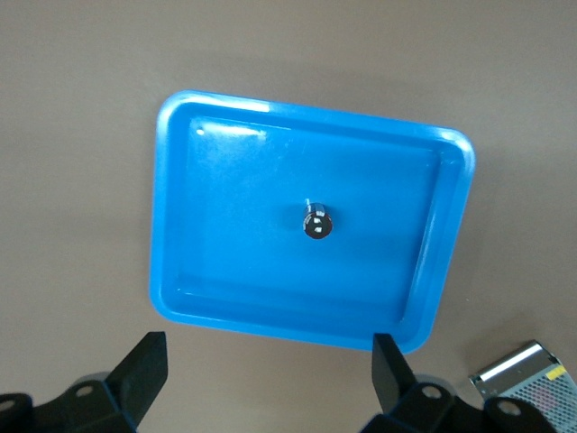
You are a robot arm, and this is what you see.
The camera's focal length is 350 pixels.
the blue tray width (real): 0.333 metres
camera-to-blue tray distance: 0.394 metres
